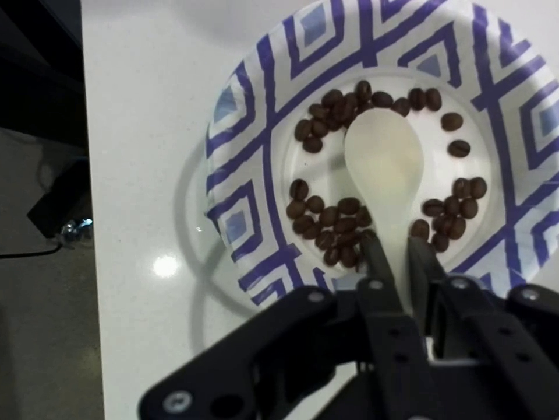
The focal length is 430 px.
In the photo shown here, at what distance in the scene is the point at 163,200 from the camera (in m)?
0.222

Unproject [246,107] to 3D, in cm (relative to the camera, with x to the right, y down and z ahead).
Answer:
(-1.3, -4.0, 16.9)

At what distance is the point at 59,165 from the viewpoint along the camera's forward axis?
1.197 m

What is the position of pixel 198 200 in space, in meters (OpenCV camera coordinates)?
(-0.040, -0.004, 0.219)

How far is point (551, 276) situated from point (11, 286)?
1.339 metres

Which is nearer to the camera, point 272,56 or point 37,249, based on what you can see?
point 272,56

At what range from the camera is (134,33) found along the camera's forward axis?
22.4cm

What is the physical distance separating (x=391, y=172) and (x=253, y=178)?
0.058 metres

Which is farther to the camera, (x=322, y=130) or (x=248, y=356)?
(x=322, y=130)

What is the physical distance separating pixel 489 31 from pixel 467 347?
0.117m

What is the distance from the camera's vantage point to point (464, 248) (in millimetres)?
185

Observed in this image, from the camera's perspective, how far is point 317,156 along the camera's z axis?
19.7cm

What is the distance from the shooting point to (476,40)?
15.7 centimetres

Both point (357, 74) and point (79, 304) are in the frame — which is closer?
point (357, 74)

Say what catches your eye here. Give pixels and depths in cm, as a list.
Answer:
- cream spoon [384, 154]: 17.4 cm
- plate [547, 125]: 15.4 cm

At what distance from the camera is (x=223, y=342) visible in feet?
0.336

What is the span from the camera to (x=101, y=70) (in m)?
0.226

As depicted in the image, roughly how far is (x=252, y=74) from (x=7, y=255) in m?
1.285
